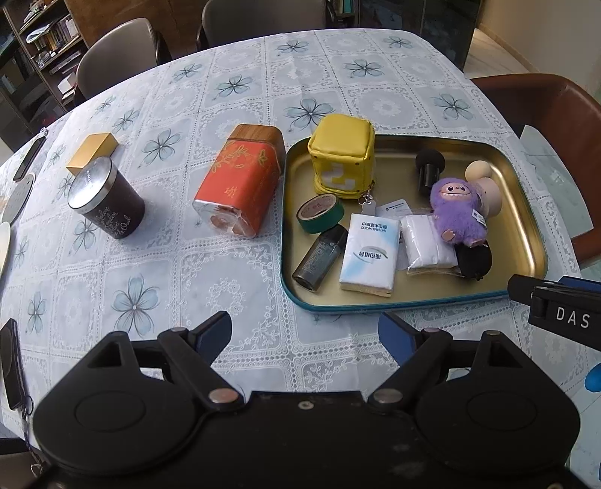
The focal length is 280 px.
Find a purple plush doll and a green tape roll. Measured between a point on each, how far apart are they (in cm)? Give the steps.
Purple plush doll: pixel (453, 199), depth ≈ 26.2 cm
Green tape roll: pixel (320, 213), depth ≈ 28.3 cm
Offset across the image ≈ 14.1 cm
Depth offset = 28.3 − 26.2 = 2.1 cm
Distance = √(offset across the image² + depth offset²) = √(14.1² + 2.1²) = 14.3 cm
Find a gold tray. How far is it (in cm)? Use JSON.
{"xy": [514, 235], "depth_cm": 28.4}
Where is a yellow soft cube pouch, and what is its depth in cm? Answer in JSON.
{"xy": [341, 145], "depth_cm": 26.5}
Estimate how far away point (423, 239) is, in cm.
26.8
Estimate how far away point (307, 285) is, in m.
0.272
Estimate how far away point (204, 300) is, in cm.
28.8
